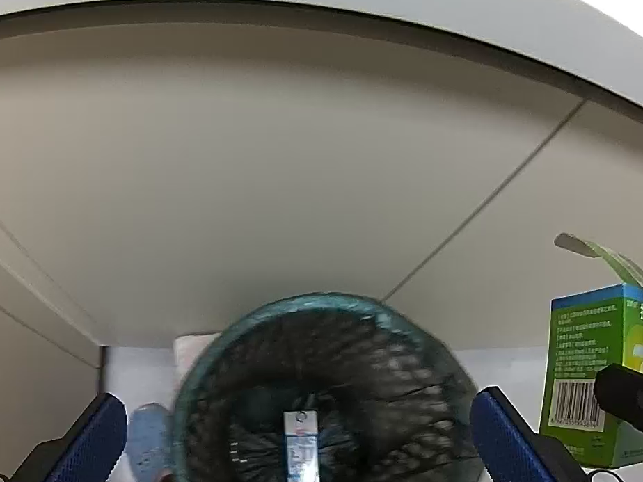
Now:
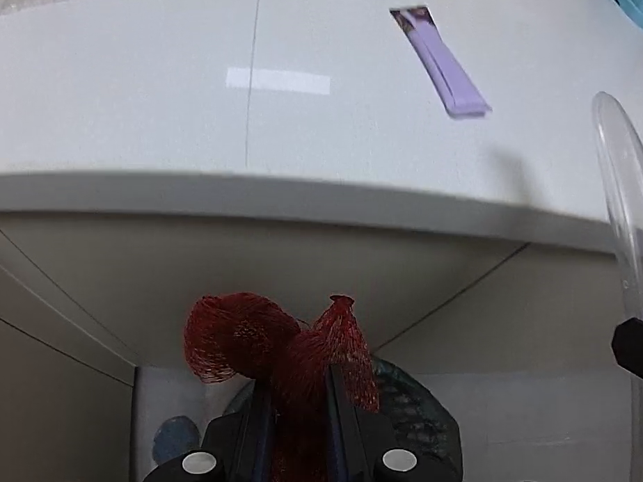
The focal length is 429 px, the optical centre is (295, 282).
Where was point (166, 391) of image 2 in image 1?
[138, 376]
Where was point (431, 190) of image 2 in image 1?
out of view
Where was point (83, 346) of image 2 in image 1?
[33, 310]
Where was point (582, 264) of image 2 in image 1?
[628, 158]
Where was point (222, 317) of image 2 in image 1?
moved
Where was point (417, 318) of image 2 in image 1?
[428, 251]
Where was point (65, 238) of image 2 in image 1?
out of view
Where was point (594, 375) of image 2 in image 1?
hidden
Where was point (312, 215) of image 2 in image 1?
out of view
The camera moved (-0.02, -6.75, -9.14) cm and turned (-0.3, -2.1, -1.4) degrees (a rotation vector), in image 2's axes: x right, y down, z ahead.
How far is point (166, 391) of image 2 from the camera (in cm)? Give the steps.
In image 1: (138, 376)
Lens distortion: too large to triangulate
Depth by eye ~ 89.7 cm
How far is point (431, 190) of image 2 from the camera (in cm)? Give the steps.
In image 1: out of view, so can't triangulate
Depth by eye ~ 19.2 cm
